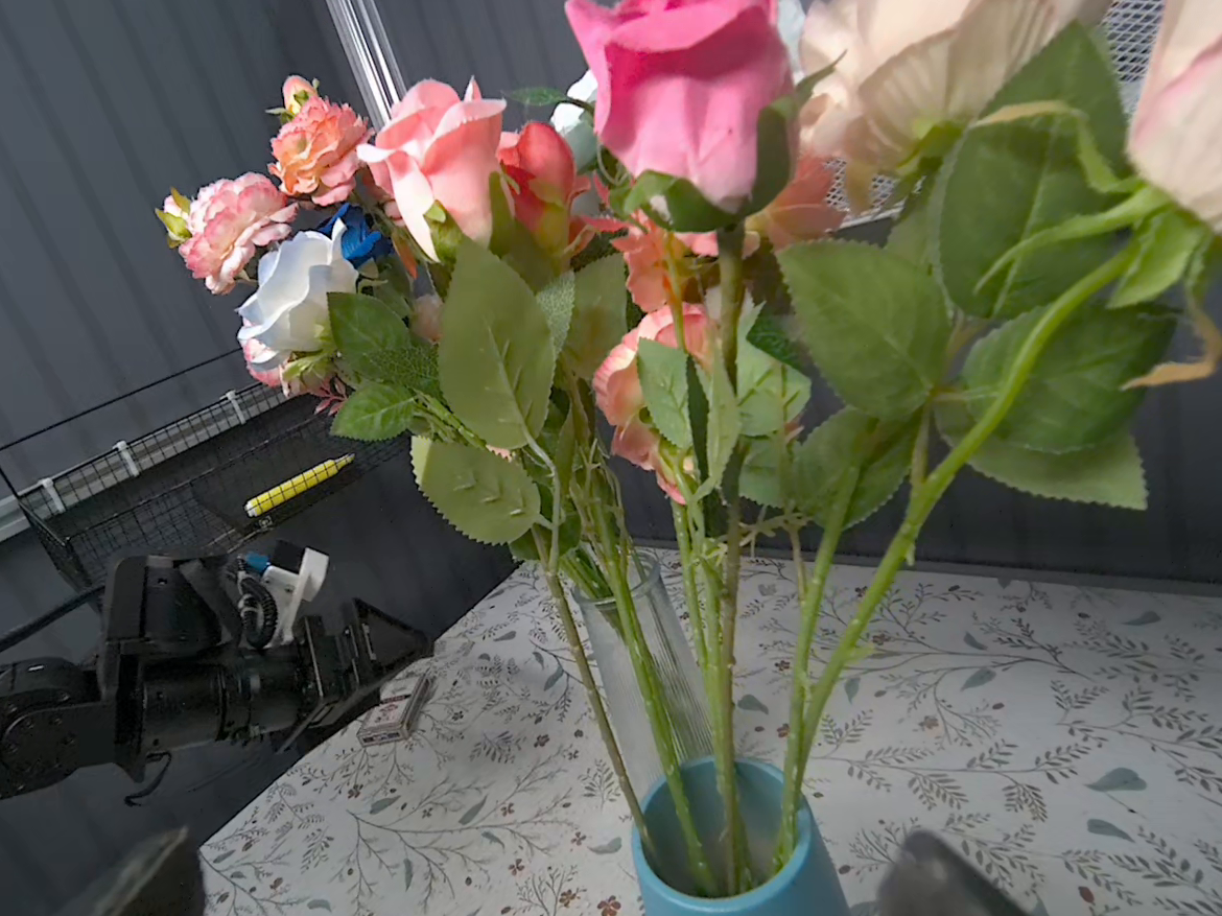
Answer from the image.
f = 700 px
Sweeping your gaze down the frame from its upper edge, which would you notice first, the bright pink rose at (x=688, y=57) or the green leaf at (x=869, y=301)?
The bright pink rose

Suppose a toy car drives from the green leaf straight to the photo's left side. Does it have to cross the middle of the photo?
Yes

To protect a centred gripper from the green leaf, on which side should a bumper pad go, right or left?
Right

